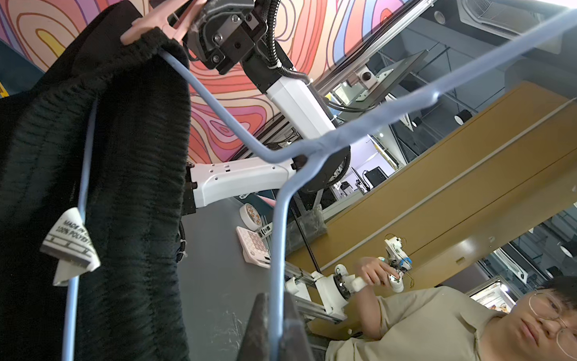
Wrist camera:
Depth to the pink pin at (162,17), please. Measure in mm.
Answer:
Approximately 168 mm.
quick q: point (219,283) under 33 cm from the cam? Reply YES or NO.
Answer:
NO.
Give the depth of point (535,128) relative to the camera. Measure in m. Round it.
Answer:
Close to 2.10 m.
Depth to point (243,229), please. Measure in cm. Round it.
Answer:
It's about 83 cm away.
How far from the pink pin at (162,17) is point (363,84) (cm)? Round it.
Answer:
Roughly 70 cm.
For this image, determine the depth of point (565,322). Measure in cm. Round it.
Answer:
Depth: 73 cm.
